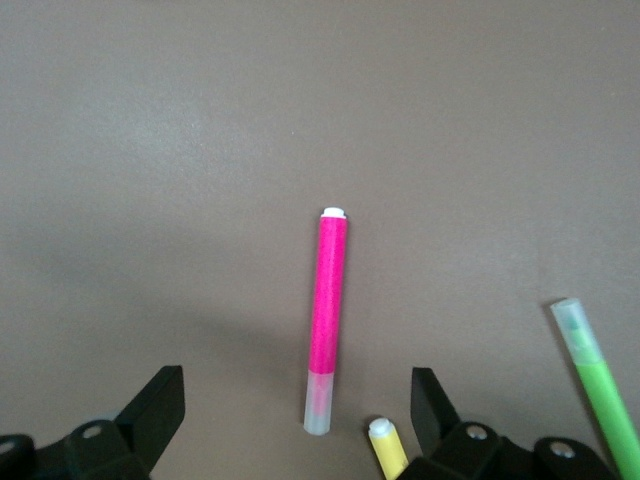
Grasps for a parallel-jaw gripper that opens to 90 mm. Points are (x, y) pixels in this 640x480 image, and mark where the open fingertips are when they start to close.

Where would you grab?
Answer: [[295, 317], [356, 323]]

